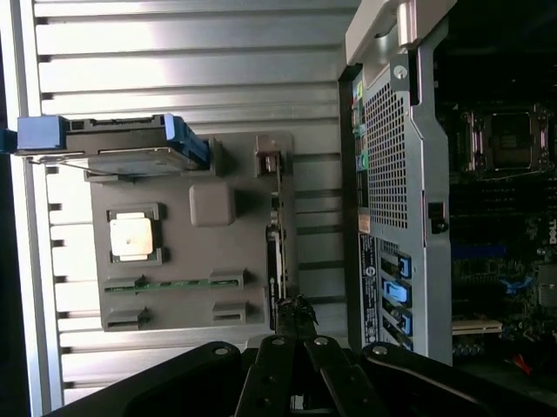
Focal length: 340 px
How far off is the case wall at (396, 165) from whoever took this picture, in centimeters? Approximately 25.8 cm.
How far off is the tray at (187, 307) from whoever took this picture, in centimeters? Approximately 37.7 cm.
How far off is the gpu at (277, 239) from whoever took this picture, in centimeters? Approximately 30.4 cm.
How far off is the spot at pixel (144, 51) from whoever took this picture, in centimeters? Approximately 37.4 cm.
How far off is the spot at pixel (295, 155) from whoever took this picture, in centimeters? Approximately 38.3 cm.
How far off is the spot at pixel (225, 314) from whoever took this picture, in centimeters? Approximately 35.6 cm.
